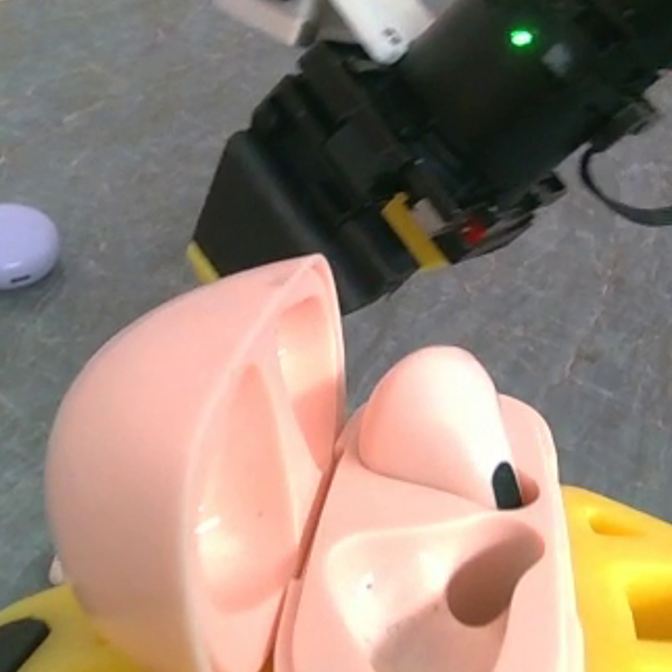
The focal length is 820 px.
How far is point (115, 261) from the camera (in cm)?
41.9
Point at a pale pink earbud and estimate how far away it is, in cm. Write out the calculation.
Location: (430, 430)
Edge pixels: (370, 396), (506, 438)
Span in the image = sqrt((506 - 370)**2 + (438 - 396)**2) = 142 px
Real span ~ 1.2 cm
Distance from the camera = focal length * real span / span in the image = 820 * 1.2 / 142 = 6.9 cm
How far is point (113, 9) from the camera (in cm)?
60.9
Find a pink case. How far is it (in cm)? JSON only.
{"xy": [226, 531], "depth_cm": 5.6}
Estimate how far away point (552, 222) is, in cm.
52.1
